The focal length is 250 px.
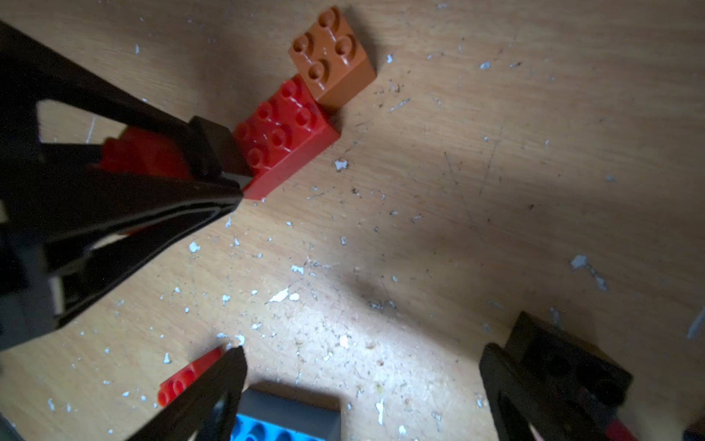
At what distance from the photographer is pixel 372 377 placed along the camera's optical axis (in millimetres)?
131

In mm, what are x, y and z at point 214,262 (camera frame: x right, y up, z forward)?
(-94, -27, 164)

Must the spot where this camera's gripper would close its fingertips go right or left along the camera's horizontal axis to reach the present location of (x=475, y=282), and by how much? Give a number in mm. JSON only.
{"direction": "right", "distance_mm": 56}

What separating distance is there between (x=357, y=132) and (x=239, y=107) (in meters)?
0.082

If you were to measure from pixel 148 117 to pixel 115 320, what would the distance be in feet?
0.562

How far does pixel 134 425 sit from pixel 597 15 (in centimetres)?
36.1

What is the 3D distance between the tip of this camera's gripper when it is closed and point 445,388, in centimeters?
5.6

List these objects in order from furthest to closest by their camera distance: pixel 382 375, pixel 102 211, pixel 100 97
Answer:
1. pixel 382 375
2. pixel 100 97
3. pixel 102 211

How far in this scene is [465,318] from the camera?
11.8 centimetres

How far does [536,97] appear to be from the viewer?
0.110m

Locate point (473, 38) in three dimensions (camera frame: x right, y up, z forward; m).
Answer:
(0.056, 0.080, 0.118)

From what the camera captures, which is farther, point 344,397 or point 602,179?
point 344,397

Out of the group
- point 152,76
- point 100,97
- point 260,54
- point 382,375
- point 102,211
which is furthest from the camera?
point 152,76

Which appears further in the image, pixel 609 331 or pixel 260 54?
pixel 260 54

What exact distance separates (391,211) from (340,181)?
3.3 centimetres

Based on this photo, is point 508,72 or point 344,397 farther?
point 344,397

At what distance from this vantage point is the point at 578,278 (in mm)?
105

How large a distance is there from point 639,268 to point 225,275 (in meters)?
0.209

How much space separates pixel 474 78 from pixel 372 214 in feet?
0.256

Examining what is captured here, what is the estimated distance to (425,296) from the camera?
0.123 meters

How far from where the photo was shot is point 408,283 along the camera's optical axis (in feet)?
0.413

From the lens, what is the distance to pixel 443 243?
0.121m

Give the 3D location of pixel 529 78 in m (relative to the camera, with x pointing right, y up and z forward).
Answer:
(0.078, 0.059, 0.111)

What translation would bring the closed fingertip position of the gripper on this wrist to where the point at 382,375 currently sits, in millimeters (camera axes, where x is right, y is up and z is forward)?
(13, -26, 34)

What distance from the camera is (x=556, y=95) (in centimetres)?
10.8

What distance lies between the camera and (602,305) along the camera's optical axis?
102 mm

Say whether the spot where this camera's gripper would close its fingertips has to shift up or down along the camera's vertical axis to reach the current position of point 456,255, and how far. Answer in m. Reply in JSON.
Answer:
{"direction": "up", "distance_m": 0.034}
